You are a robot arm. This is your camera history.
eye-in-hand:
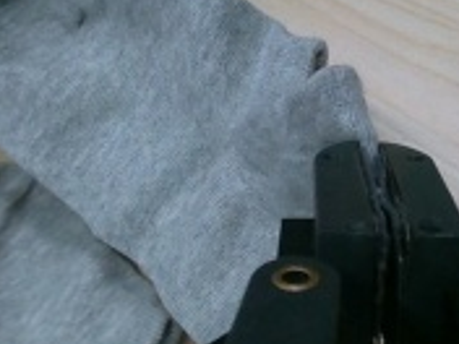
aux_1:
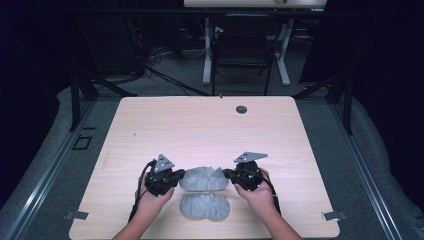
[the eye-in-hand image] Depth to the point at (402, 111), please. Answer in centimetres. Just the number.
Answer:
18.4
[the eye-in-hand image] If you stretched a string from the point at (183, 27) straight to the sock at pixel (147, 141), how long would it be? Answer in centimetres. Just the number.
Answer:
3.4
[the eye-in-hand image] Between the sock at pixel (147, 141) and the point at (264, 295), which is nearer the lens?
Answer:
point at (264, 295)
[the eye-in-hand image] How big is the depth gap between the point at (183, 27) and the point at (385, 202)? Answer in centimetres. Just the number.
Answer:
7.9
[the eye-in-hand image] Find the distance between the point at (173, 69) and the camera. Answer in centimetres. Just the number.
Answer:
16.5
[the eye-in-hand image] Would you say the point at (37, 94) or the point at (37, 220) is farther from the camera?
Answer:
point at (37, 220)
